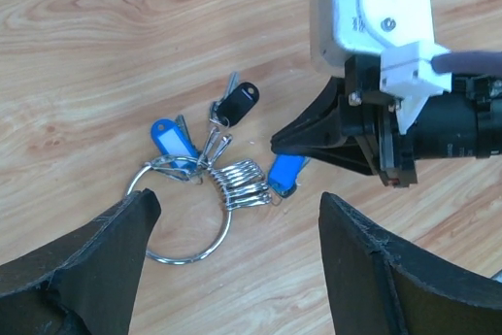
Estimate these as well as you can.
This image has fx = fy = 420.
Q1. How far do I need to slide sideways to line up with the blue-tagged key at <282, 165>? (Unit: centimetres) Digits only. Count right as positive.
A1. 3.9

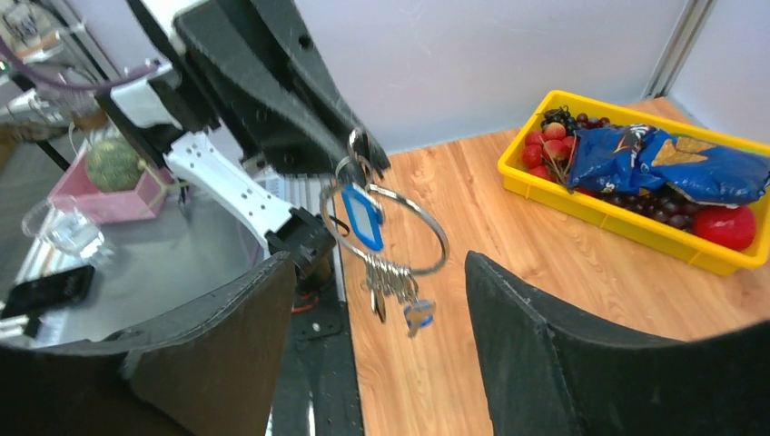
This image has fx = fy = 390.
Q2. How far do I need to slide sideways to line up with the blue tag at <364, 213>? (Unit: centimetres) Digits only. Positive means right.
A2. -0.3

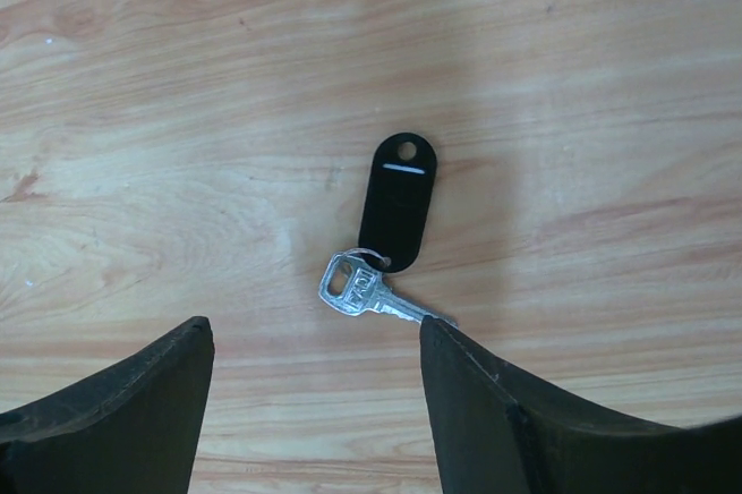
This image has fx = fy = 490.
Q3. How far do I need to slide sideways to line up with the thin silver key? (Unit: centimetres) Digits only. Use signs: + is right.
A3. 2.5

